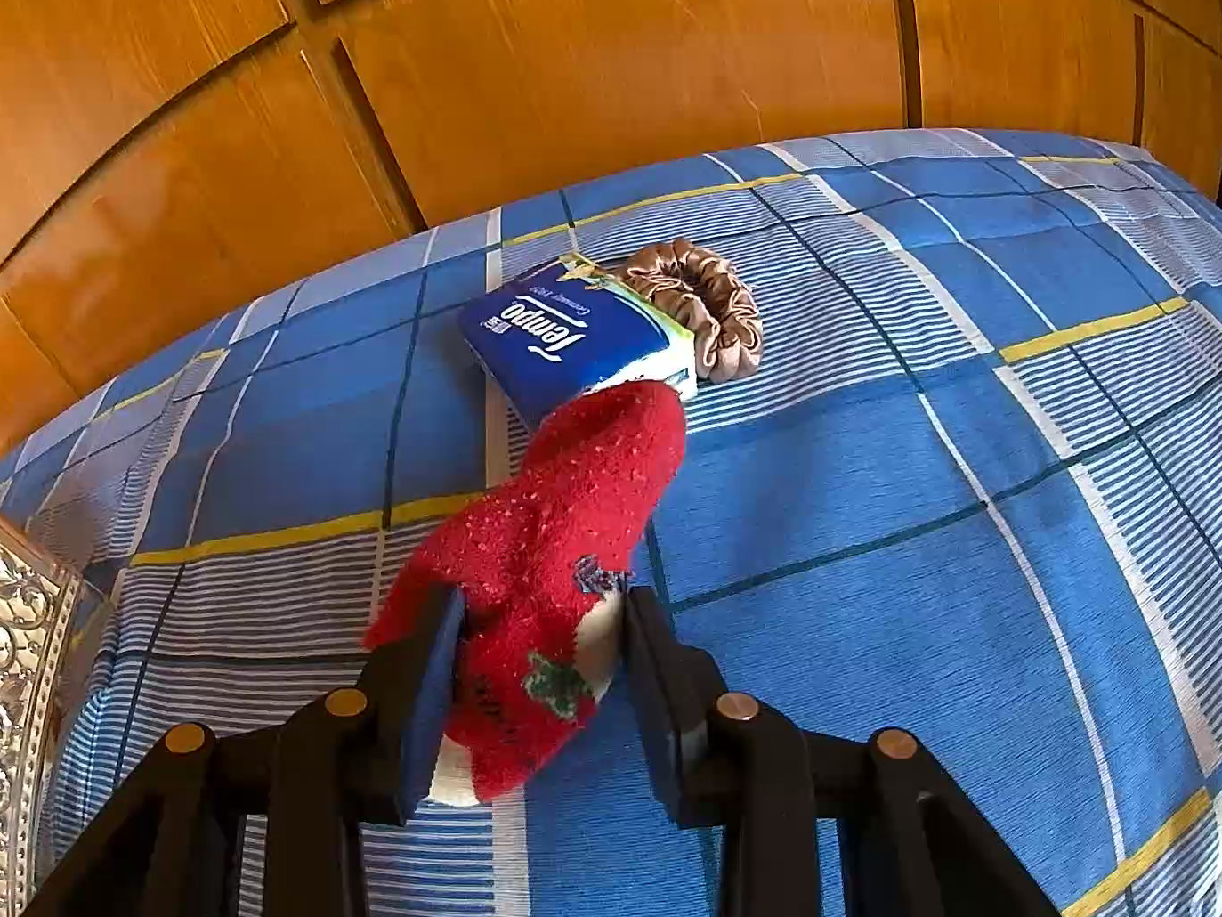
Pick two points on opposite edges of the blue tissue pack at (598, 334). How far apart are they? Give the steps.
Actual size: about 6.4 cm
Endpoints: (476, 357), (674, 320)
Size in the image = sqrt((674 - 476)^2 + (357 - 320)^2) = 201 px
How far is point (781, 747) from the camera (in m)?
0.06
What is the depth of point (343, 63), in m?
0.26
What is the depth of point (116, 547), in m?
0.20
